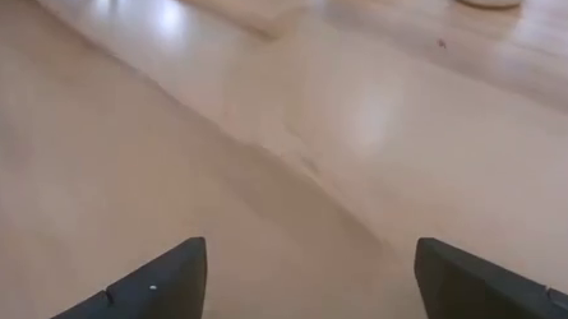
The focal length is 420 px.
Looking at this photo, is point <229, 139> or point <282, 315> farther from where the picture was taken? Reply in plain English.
The more distant is point <229, 139>.

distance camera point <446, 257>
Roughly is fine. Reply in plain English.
It's roughly 93 millimetres from the lens.

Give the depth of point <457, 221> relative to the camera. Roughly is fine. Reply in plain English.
136 millimetres from the camera.

